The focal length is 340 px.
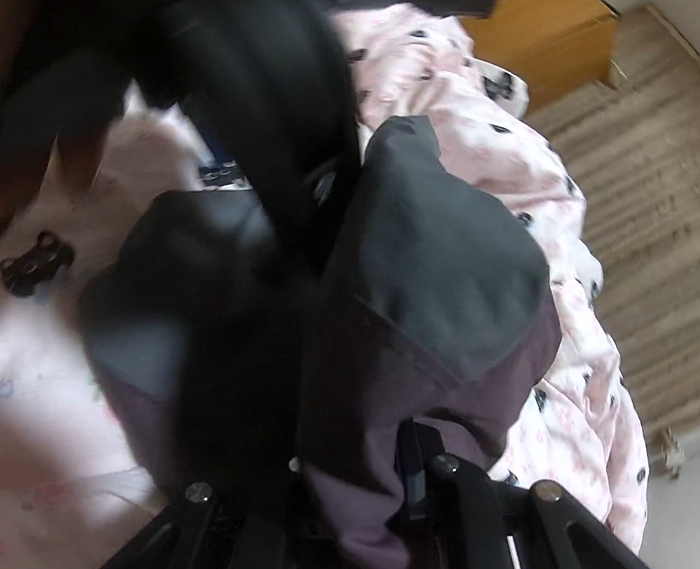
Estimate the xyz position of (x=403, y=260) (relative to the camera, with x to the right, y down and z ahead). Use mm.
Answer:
(10, -4, 61)

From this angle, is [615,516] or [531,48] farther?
[531,48]

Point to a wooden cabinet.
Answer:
(544,38)

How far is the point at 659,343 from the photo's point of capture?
1332 mm

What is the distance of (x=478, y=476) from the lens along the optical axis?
66 mm

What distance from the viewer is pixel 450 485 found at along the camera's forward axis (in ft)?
0.219

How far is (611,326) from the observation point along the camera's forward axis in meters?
1.546

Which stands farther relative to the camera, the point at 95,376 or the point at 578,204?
the point at 578,204

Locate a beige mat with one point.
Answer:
(680,250)

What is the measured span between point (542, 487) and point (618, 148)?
228.0 centimetres

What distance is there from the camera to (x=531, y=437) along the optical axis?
33.7 cm

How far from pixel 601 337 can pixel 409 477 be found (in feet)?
1.575

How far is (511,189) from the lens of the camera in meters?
0.408

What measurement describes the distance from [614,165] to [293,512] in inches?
89.55

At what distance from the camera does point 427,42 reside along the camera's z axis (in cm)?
45.4

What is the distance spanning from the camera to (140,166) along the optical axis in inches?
5.14

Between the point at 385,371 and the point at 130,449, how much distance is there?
8.9cm

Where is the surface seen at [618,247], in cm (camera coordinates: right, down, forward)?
(157.2, -25.7, 150.6)

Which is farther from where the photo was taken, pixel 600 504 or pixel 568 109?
pixel 568 109
